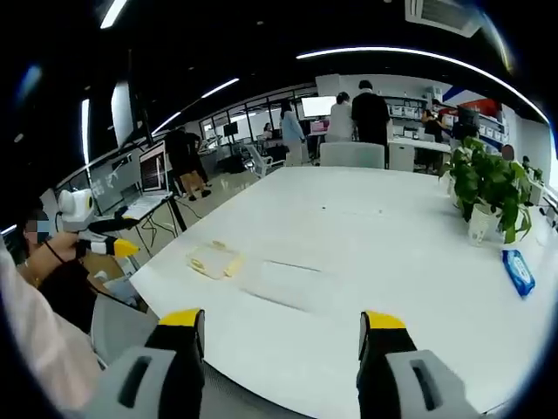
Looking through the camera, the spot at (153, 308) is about 35.4 cm away.
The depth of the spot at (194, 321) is 8.4 cm.
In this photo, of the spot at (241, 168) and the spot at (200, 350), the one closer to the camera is the spot at (200, 350).
